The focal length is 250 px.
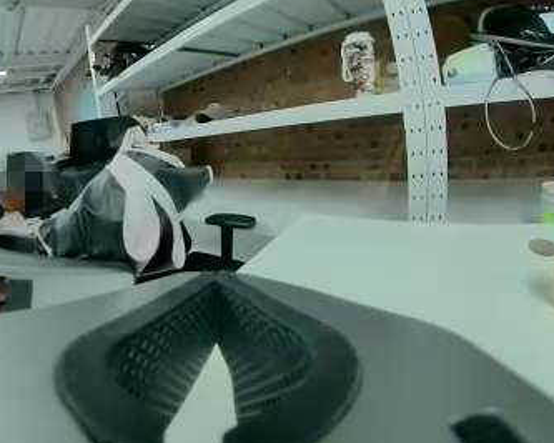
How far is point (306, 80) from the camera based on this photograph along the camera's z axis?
4.190ft

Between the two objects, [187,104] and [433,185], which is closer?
[433,185]

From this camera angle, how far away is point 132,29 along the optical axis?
47.54 inches

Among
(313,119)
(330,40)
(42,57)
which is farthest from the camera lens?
(42,57)

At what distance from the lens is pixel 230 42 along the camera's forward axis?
41.27 inches

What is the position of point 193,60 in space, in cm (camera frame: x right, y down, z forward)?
(-45.7, -91.5, 118.6)

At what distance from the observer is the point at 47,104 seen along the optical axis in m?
3.584

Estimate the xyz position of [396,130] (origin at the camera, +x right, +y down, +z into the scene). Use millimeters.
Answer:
(614, -419, 1182)

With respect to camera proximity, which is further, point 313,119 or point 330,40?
point 330,40

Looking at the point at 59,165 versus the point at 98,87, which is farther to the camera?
the point at 98,87

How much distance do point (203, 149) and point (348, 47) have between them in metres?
1.522

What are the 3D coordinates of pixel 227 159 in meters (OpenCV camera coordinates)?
(-0.367, -0.460, 1.811)

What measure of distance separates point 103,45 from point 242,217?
1756 mm

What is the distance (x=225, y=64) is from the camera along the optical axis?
55.18 inches

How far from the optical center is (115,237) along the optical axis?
12.9cm

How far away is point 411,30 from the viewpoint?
49.4 cm

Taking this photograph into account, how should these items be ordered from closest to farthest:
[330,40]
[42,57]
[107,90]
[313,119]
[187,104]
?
[313,119]
[330,40]
[107,90]
[187,104]
[42,57]

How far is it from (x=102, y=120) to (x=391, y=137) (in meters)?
1.357

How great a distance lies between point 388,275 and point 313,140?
1.155 m

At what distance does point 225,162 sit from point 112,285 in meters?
1.796

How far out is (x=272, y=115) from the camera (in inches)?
30.90

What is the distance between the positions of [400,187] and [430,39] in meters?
0.763

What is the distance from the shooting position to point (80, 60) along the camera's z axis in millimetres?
2524
